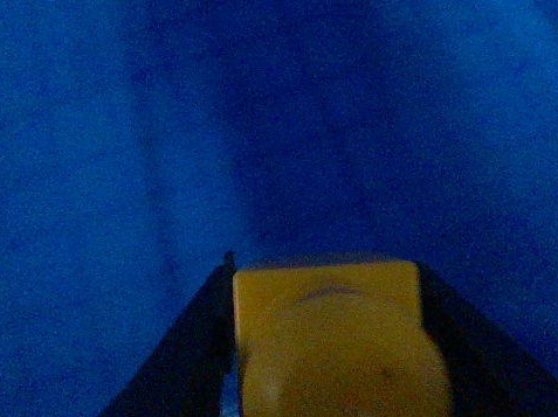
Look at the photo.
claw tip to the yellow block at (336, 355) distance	31 millimeters
